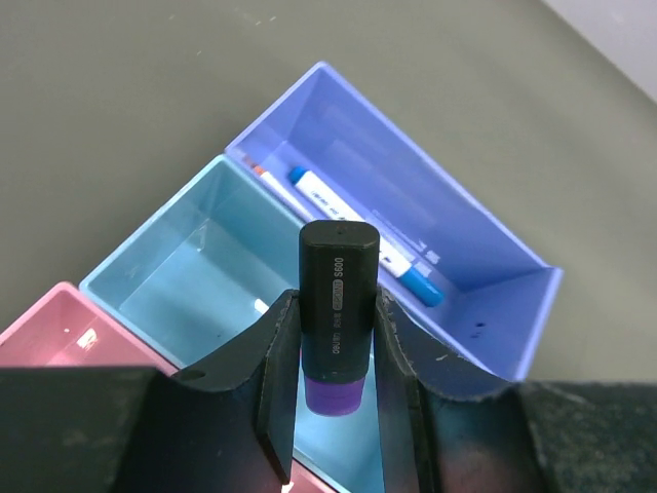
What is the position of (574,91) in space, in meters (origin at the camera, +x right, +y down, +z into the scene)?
(0.234, -0.151, 0.385)

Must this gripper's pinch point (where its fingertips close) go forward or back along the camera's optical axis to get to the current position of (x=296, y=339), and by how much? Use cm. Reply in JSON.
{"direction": "back", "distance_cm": 2.7}

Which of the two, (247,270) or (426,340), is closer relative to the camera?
(426,340)

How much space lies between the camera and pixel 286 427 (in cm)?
10.4

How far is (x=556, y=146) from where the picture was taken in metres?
0.35

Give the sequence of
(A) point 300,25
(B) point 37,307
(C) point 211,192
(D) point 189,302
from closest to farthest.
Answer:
(B) point 37,307 < (C) point 211,192 < (D) point 189,302 < (A) point 300,25

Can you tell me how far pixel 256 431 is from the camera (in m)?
0.07

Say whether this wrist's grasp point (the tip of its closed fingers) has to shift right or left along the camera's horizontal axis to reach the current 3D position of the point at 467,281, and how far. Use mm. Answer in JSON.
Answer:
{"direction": "right", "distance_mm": 86}

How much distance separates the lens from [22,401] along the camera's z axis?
33 mm

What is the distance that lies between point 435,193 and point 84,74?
0.21m

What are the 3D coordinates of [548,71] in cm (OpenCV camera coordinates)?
(20.5, -16.8, 37.9)

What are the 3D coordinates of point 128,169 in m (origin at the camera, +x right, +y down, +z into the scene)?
(-0.114, -0.043, 0.221)

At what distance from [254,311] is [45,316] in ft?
0.33

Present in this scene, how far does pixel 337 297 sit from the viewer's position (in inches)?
4.97

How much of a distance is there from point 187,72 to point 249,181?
0.420 ft

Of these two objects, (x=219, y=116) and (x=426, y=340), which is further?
(x=219, y=116)

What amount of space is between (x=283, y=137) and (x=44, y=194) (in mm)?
131

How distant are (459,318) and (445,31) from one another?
247 millimetres

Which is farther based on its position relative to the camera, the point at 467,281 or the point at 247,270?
the point at 467,281

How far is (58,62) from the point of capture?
0.22 meters

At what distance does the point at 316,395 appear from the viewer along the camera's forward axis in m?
0.16

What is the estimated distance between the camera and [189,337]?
0.21m

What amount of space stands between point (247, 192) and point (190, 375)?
0.11 m

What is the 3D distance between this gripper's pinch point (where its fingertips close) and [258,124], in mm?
85

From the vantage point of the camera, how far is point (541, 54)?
38.2 centimetres

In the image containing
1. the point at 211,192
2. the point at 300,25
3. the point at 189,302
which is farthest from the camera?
the point at 300,25

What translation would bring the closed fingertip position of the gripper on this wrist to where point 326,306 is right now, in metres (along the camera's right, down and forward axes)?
(-0.003, 0.000, -0.021)
